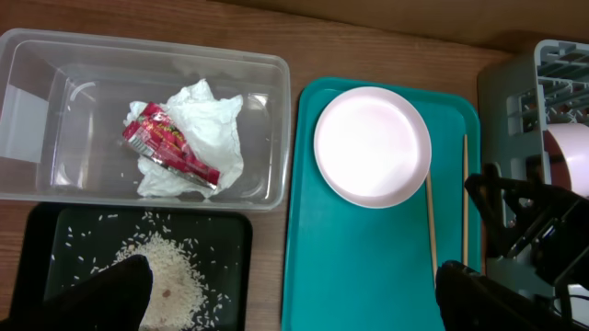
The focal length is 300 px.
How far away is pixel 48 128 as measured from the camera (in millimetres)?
384

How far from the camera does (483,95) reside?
506 millimetres

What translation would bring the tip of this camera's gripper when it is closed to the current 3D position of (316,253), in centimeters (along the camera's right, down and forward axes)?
(3.1, 9.4, 34.5)

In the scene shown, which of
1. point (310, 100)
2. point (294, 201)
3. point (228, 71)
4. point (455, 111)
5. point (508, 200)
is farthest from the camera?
point (455, 111)

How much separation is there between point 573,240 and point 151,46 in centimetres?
43.9

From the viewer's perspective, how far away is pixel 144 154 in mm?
379

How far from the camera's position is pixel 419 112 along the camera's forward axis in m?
0.49

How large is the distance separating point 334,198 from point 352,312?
16.8 centimetres

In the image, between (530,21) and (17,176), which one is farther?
(530,21)

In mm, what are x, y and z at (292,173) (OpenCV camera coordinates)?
(-5, 10, 447)

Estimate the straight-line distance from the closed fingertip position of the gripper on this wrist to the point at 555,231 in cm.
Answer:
23.9

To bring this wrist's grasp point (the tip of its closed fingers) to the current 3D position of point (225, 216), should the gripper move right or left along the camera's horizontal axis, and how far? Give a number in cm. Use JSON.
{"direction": "left", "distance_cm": 9.9}

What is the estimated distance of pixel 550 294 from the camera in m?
0.38

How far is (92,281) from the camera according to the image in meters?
0.07

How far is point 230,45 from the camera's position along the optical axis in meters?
0.47

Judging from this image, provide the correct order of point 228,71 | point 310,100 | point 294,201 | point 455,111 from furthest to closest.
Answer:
point 455,111 → point 310,100 → point 294,201 → point 228,71

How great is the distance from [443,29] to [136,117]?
1.618 ft

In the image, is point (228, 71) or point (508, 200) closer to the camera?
point (508, 200)

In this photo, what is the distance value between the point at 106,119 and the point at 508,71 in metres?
0.60

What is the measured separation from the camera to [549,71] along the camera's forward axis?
1.577ft

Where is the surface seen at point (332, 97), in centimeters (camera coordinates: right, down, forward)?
(5.9, -10.9, 47.4)

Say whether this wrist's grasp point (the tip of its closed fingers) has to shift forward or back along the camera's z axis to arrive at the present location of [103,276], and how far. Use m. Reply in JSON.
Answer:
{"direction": "back", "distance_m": 0.020}

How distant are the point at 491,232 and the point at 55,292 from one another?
0.51 m

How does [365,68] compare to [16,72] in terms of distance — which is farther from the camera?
[365,68]

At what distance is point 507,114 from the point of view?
1.511 feet

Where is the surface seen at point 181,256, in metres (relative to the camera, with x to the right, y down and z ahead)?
(-0.156, 0.123, 0.410)

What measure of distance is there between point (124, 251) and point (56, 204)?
0.11m
